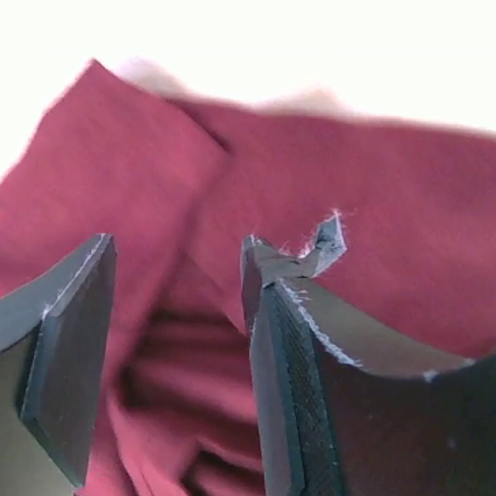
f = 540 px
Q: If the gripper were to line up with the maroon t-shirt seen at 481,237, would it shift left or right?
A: Right.
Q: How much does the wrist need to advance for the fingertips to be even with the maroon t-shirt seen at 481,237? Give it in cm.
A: Estimated 1.7cm.
